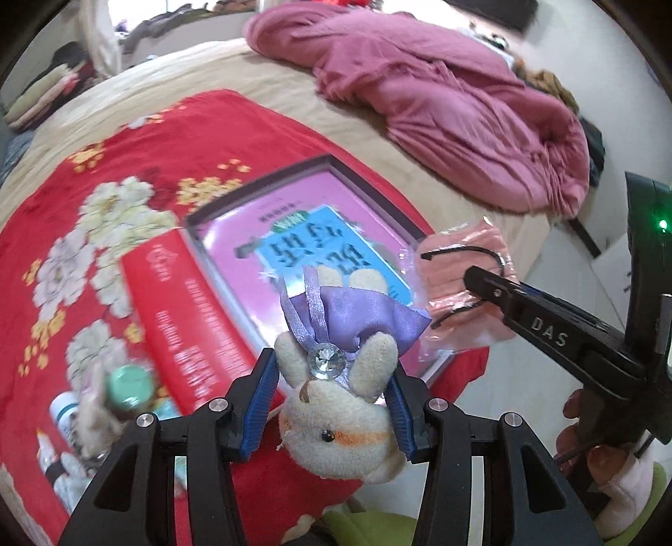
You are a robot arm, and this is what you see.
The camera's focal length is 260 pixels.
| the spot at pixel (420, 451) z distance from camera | 6cm |
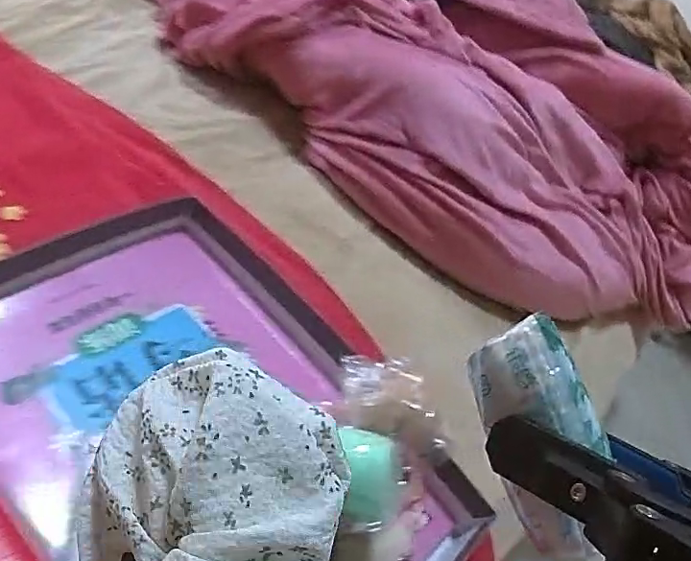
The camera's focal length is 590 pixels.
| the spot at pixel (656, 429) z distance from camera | 152cm |
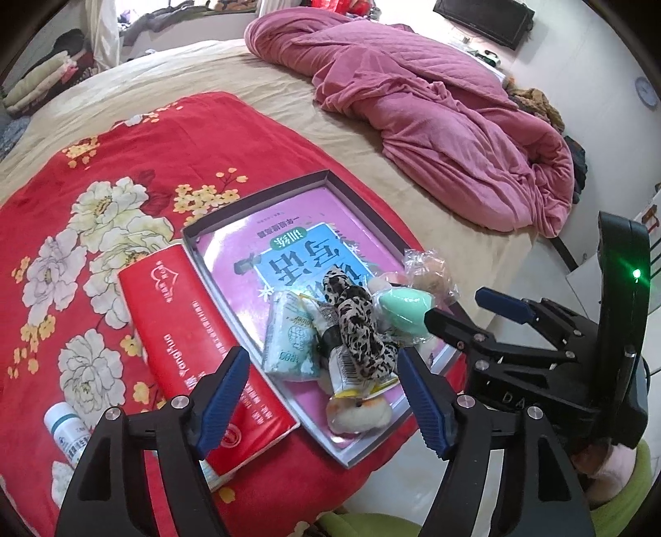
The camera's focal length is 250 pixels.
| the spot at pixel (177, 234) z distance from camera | 29cm |
